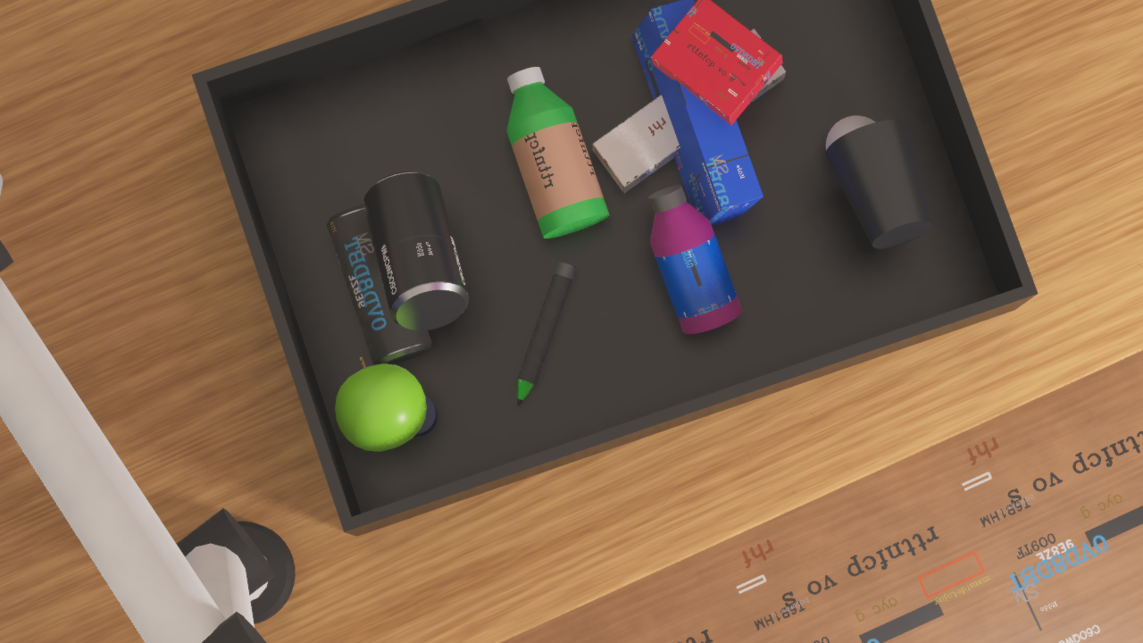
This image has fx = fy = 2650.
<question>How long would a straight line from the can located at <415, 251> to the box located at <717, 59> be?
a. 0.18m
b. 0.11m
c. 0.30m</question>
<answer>c. 0.30m</answer>
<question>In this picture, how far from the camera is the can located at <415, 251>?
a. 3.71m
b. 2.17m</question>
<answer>b. 2.17m</answer>
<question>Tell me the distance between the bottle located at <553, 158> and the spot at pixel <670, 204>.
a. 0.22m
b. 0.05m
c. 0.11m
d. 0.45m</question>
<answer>c. 0.11m</answer>
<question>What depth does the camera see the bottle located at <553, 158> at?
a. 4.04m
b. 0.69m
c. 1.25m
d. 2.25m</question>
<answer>d. 2.25m</answer>
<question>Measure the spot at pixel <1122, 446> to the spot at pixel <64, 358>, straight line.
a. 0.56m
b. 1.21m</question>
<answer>b. 1.21m</answer>
